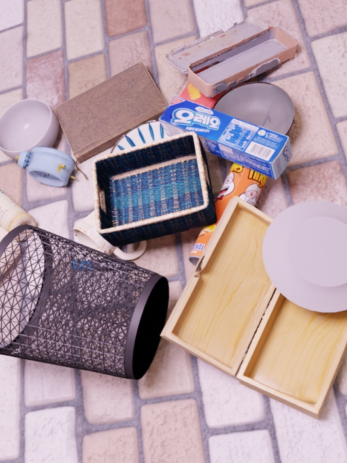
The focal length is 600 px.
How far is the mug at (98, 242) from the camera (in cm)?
107.0
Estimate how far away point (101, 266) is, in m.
1.06
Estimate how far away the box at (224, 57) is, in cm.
114.1
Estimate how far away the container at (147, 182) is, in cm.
98.5
